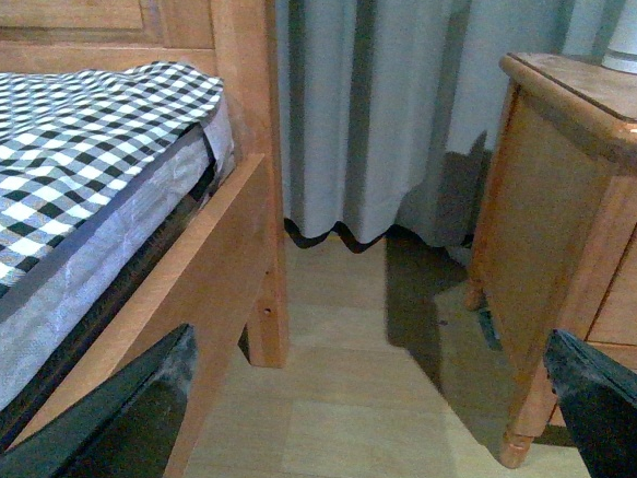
Query: Figure out whether the surface at (x=37, y=34) or the surface at (x=102, y=168) is nearer the camera.
Result: surface at (x=102, y=168)
Query: Find the difference in distance from the camera, the surface at (x=443, y=49) versus the surface at (x=303, y=415). I need it in inches. Number only.
Result: 7.8
Query: Depth-wise, which is further back, the surface at (x=246, y=269) or the surface at (x=330, y=244)?
Result: surface at (x=330, y=244)
Query: I'd like the distance from the camera to the surface at (x=247, y=42). I need it in inches. Number only.
Result: 18.3
Query: Judging from the image, how far is the surface at (x=247, y=42) from the surface at (x=330, y=244) in inches? Number only.
Result: 28.0
